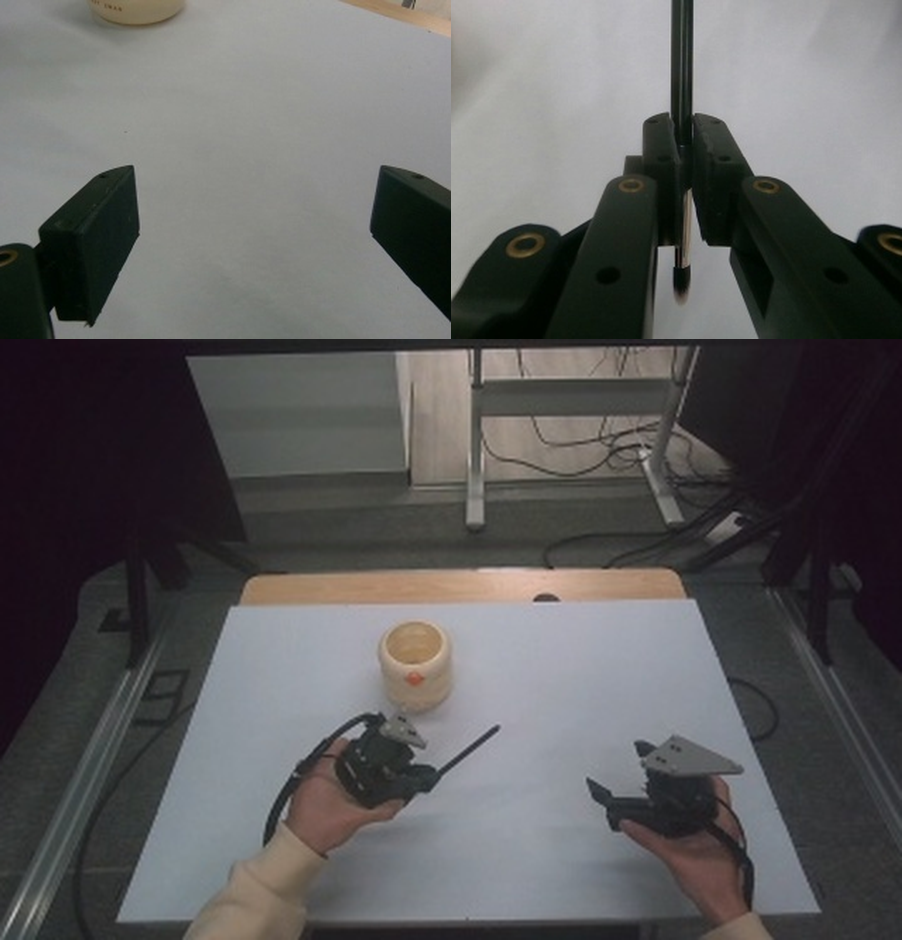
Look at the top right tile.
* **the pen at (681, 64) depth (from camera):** 97 mm
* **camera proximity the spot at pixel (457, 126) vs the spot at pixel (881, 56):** the spot at pixel (457, 126)
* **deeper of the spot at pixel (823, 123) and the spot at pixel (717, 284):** the spot at pixel (823, 123)
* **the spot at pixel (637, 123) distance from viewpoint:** 185 mm
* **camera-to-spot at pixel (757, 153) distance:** 193 mm
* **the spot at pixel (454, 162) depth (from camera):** 163 mm
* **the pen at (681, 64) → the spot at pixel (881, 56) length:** 203 mm
